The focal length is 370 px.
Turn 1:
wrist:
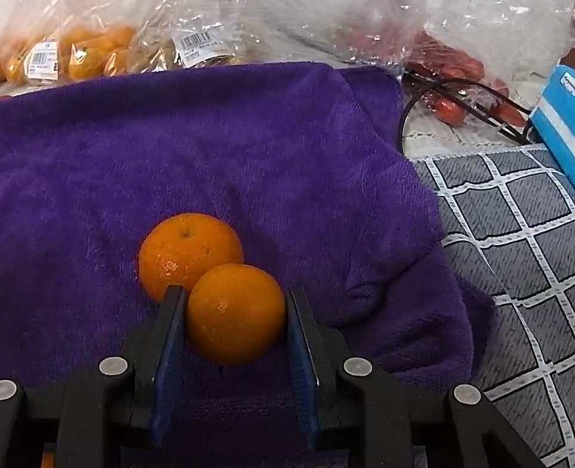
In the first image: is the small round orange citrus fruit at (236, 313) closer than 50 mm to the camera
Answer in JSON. {"answer": false}
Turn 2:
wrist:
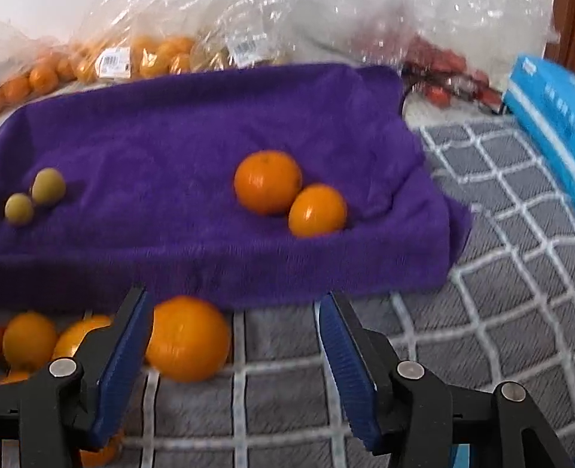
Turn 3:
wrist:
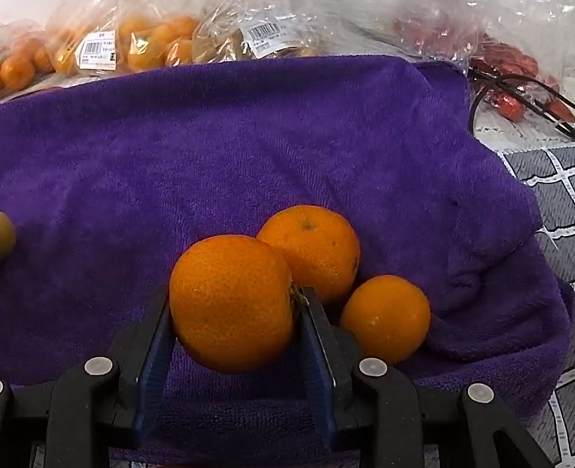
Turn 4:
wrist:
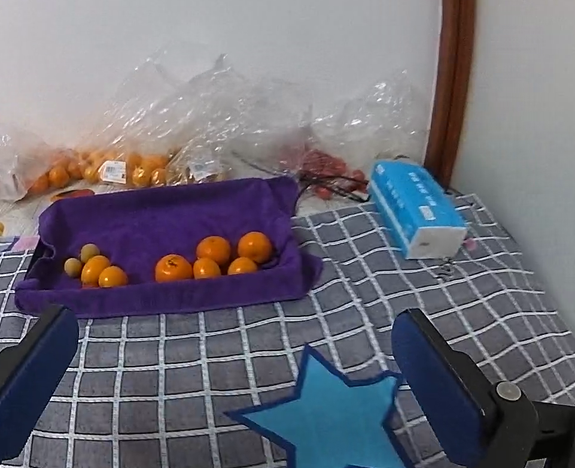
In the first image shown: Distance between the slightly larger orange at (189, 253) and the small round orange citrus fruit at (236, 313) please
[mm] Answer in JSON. {"answer_mm": 38}
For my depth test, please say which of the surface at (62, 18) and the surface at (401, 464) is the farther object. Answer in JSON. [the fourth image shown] {"answer": "surface at (62, 18)"}
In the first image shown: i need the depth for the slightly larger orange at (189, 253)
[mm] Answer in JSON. {"answer_mm": 130}
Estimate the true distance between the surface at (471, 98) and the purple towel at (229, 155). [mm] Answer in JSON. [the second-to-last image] {"answer_mm": 180}
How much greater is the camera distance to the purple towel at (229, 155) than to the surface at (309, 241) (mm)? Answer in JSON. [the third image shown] {"answer_mm": 73}
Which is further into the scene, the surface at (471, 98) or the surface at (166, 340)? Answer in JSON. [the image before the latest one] {"answer": "surface at (471, 98)"}
